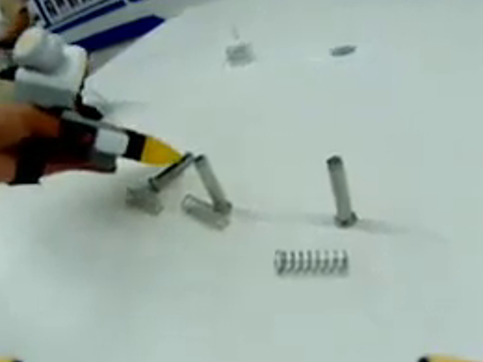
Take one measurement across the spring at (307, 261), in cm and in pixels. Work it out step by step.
Real size ~ 5.1 cm
Opposite edges: (275, 261), (348, 261)
Size in the image = 348 - 275 = 73 px
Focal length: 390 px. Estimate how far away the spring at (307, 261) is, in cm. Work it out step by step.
Depth = focal length * real size / size in the image = 390 * 5.1 / 73 = 27.2 cm
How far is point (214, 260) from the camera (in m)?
0.306
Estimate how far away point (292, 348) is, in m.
0.223
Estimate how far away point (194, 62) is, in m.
0.725
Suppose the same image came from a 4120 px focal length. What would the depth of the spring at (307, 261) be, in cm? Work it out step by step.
Depth = focal length * real size / size in the image = 4120 * 5.1 / 73 = 287.8 cm
